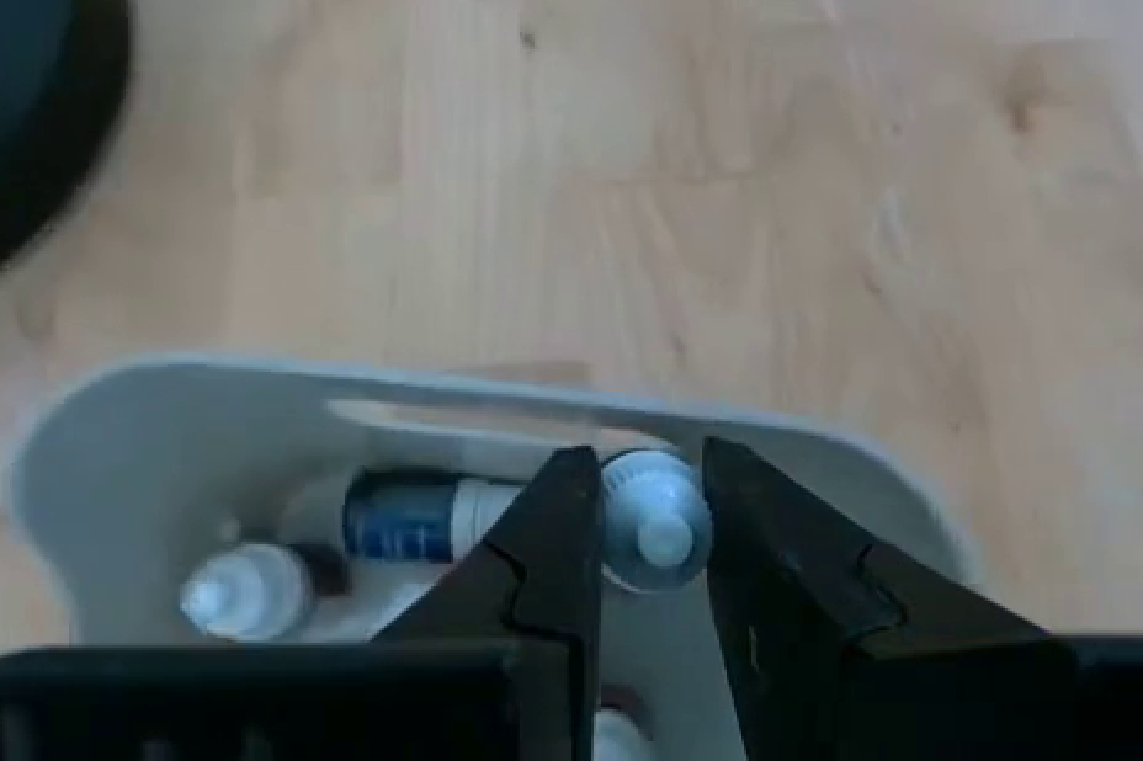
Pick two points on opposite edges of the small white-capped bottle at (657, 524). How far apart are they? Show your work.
Physical span ≈ 1.6 cm
Edges: (655, 451), (659, 589)
Span in the image = √((659 - 655)² + (589 - 451)²) = 138 px
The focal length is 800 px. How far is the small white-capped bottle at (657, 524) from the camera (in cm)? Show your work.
Depth = focal length × physical span / span in the image = 800 × 1.6 / 138 = 9.3 cm
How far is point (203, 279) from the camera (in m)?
0.191
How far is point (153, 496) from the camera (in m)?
0.139
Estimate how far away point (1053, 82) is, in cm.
18.8
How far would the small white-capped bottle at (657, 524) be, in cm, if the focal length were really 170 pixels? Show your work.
Depth = focal length × physical span / span in the image = 170 × 1.6 / 138 = 2.0 cm
